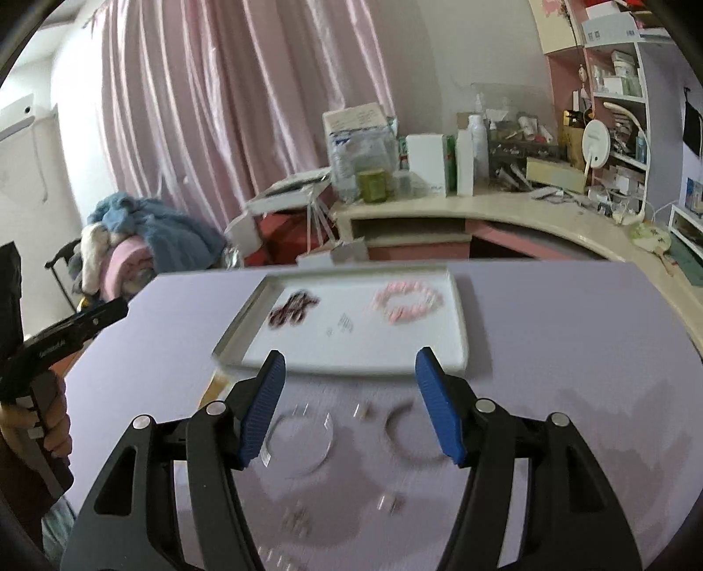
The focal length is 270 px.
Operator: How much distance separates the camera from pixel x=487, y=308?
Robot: 12.8 inches
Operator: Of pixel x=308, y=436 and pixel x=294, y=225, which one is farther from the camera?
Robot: Pixel x=294, y=225
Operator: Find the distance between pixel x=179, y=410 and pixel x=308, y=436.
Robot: 7.1 inches
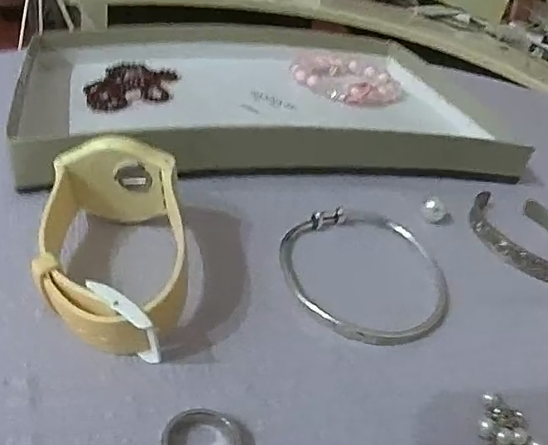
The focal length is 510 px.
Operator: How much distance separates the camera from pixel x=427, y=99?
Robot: 15.5 inches
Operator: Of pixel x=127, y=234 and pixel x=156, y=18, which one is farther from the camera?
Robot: Pixel x=156, y=18
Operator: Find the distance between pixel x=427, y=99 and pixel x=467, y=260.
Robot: 8.2 inches
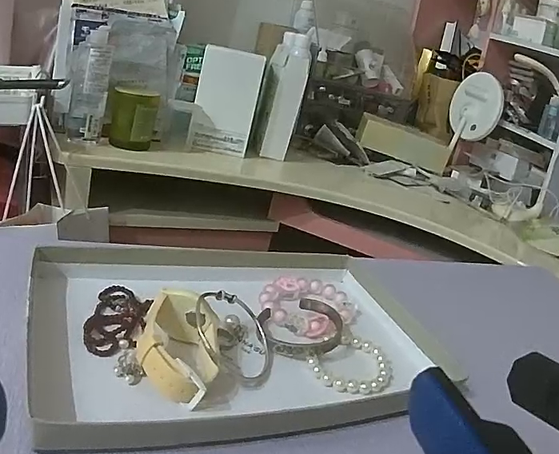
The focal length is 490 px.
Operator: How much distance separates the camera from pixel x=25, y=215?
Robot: 25.3 inches
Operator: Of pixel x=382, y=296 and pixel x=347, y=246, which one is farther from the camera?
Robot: Pixel x=347, y=246
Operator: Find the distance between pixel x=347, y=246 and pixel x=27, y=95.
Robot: 22.7 inches
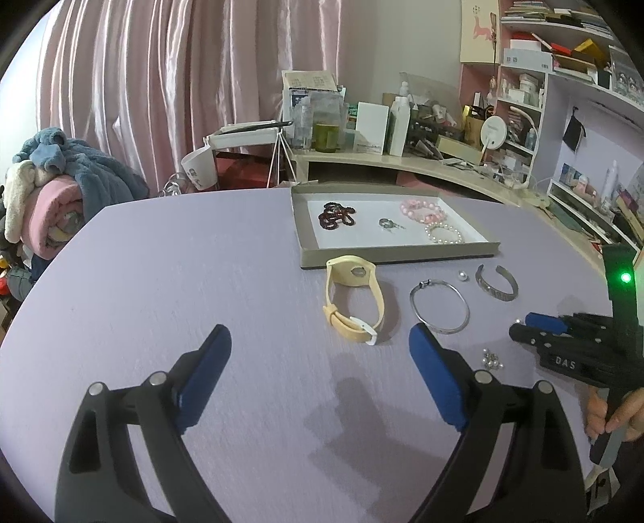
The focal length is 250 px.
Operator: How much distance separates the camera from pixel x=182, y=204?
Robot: 15.9 inches
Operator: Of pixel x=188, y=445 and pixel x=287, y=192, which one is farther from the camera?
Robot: Pixel x=287, y=192
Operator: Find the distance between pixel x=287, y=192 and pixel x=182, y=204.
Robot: 8.0 inches
